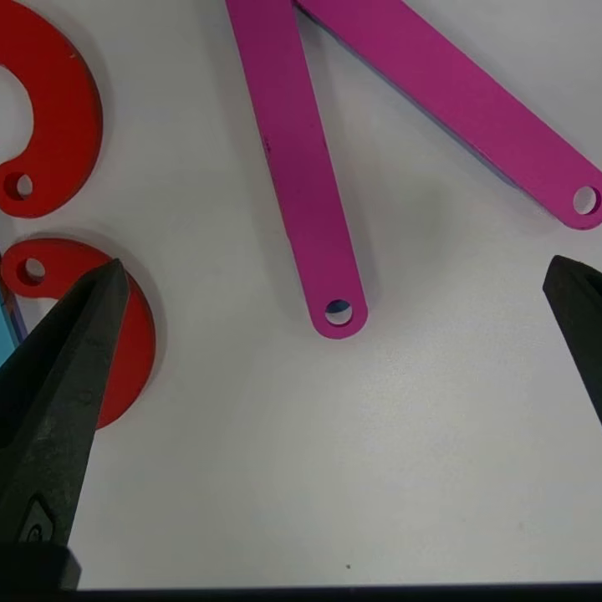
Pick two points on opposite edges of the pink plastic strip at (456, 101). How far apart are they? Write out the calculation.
True size ≈ 2.1 cm
Opposite edges: (440, 122), (482, 71)
Size in pixels = √((482 - 440)² + (122 - 71)²) = 66 px
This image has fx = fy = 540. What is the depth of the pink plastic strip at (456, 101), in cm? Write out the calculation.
Distance = focal length · true size / size in pixels = 540 · 2.1 / 66 = 17.2 cm
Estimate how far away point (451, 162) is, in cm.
18.7
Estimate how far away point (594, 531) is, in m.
0.214
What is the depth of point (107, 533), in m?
0.212
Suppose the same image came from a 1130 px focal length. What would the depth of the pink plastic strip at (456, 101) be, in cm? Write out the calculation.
Distance = focal length · true size / size in pixels = 1130 · 2.1 / 66 = 36.0 cm
